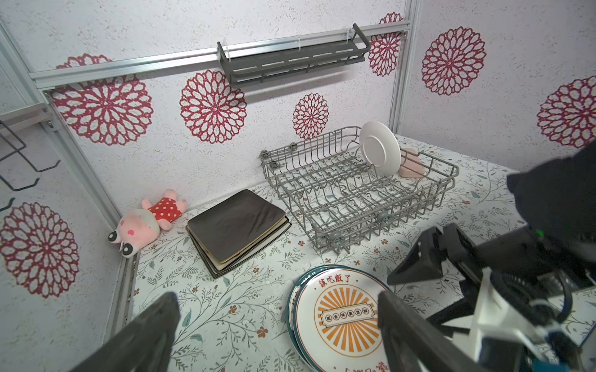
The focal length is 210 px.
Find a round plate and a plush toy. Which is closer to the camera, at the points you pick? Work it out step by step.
Round plate: at (379, 146), depth: about 63.6 cm
Plush toy: at (135, 233), depth: about 55.9 cm
Depths: 55.9 < 63.6
Closer to the camera: plush toy
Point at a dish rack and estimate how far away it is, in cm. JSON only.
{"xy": [346, 204], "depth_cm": 62.1}
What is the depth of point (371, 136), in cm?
64.7
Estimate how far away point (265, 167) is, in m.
0.795
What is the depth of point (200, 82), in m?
0.620
